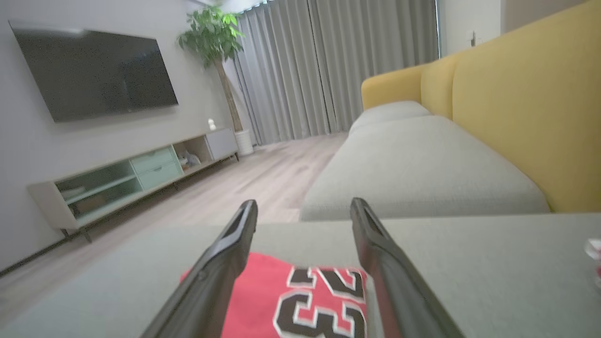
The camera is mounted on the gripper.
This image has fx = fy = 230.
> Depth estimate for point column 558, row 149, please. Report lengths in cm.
Approximately 44 centimetres.
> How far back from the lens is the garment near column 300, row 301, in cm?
It's about 20 centimetres away.
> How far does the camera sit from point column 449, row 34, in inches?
Looks like 91 inches.
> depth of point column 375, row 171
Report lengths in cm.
About 65 centimetres.
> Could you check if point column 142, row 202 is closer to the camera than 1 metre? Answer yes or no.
No.
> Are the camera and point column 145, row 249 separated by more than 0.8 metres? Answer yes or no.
No.
